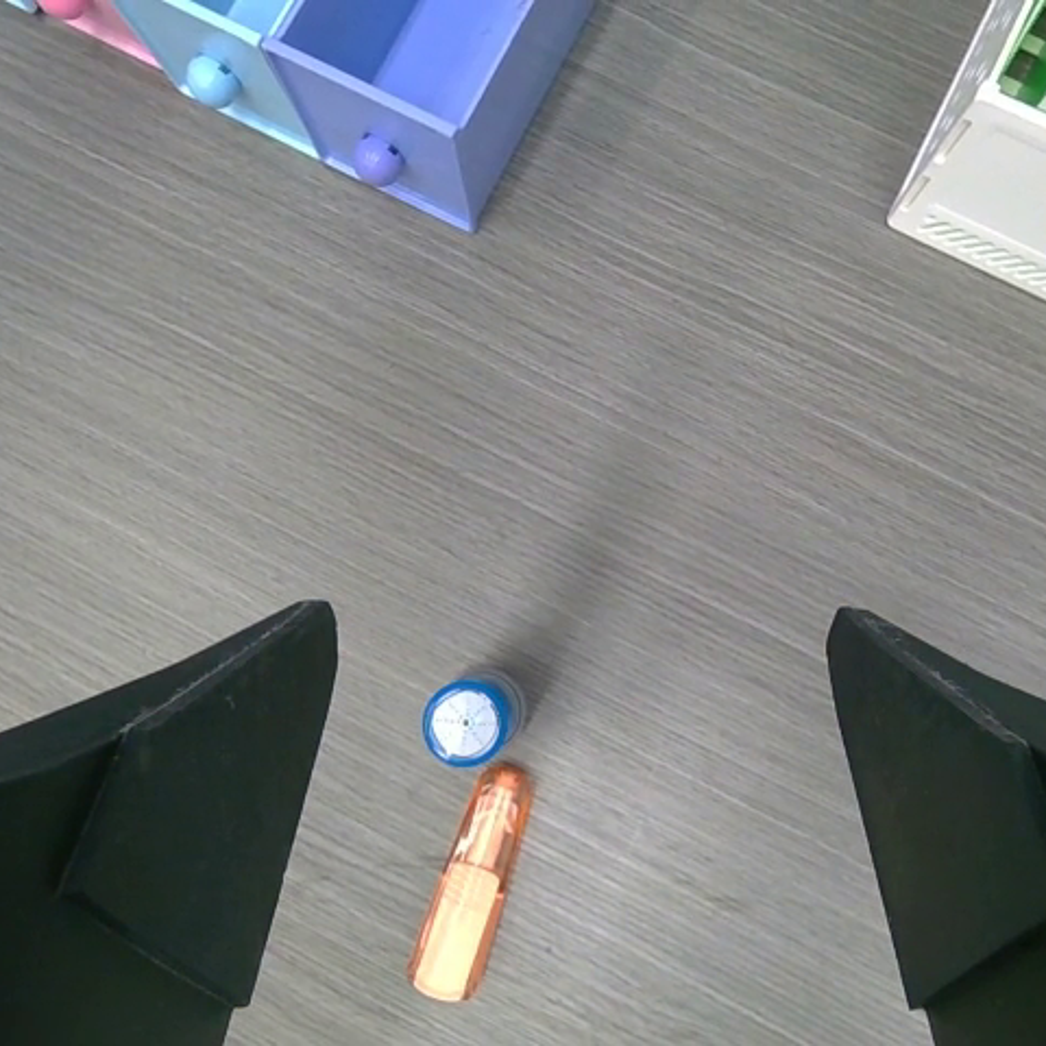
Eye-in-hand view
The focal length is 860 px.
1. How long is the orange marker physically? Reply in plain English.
That's around 87 millimeters.
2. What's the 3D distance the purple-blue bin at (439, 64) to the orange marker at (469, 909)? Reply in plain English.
About 347 millimeters.
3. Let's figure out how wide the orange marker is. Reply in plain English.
Approximately 24 millimeters.
